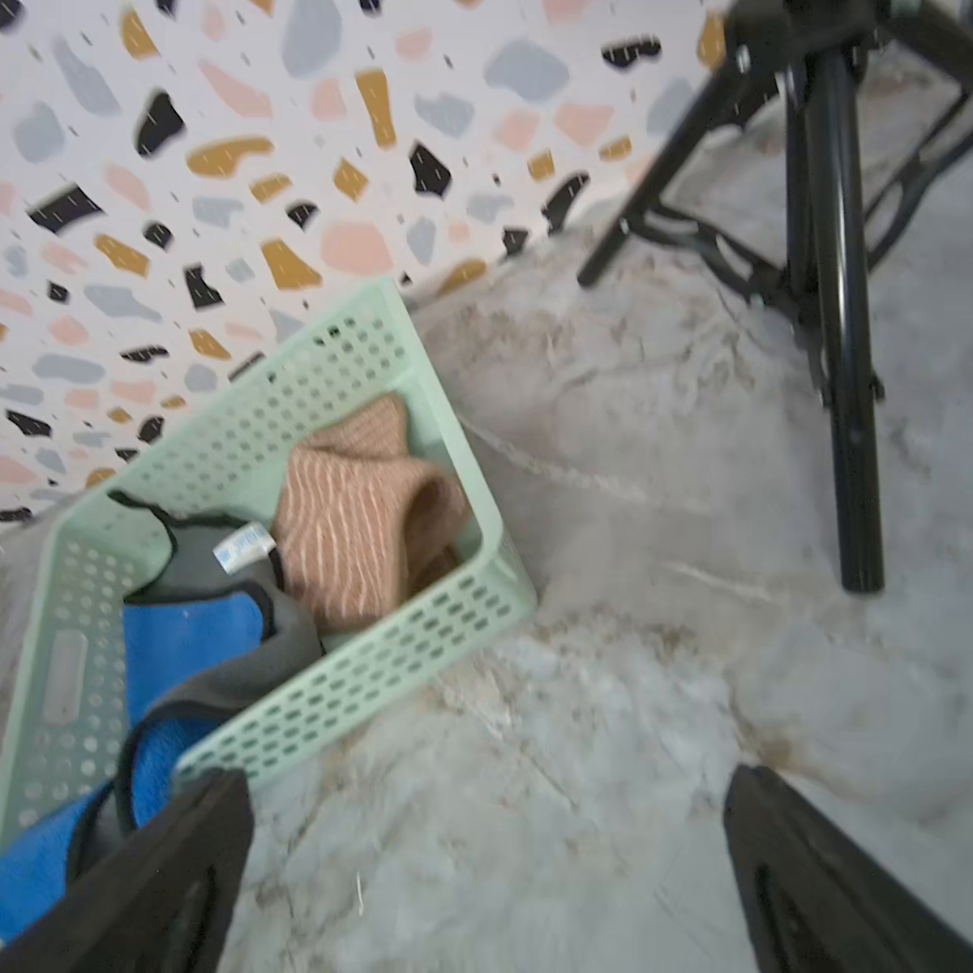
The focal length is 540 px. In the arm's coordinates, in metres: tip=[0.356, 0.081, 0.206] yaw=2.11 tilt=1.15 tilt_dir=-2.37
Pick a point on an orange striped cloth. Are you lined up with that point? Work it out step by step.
Orange striped cloth: pixel (365, 498)
Spot straight below the gripper: (689, 864)
Error right in the image ≈ -0.152 m
Error up in the image ≈ 0.180 m
Image right, in the arm's axes = (cos(yaw), sin(yaw)) = (cos(2.11), sin(2.11)) = (-0.513, 0.858)
Image up, in the arm's axes = (-sin(yaw), cos(yaw)) = (-0.858, -0.513)
Move = error right · image right + error up · image up = -0.152 · (-0.513, 0.858) + 0.180 · (-0.858, -0.513) = (-0.076, -0.223) m
New position = tip + move = (0.356, 0.081) + (-0.076, -0.223) = (0.280, -0.142) m
Distance to move = √((-0.076)² + (-0.223)²) = 0.236 m
Lined up (within 0.02 m)? 0.236 ≥ 0.02, so no
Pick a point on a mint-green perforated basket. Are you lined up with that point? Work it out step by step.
Mint-green perforated basket: pixel (219, 464)
Spot straight below the gripper: (689, 864)
Error right in the image ≈ -0.315 m
Error up in the image ≈ 0.259 m
Image right, in the arm's axes = (cos(yaw), sin(yaw)) = (cos(2.11), sin(2.11)) = (-0.513, 0.858)
Image up, in the arm's axes = (-sin(yaw), cos(yaw)) = (-0.858, -0.513)
Move = error right · image right + error up · image up = -0.315 · (-0.513, 0.858) + 0.259 · (-0.858, -0.513) = (-0.061, -0.403) m
New position = tip + move = (0.356, 0.081) + (-0.061, -0.403) = (0.295, -0.322) m
Distance to move = √((-0.061)² + (-0.403)²) = 0.408 m
Lined up (within 0.02 m)? 0.408 ≥ 0.02, so no
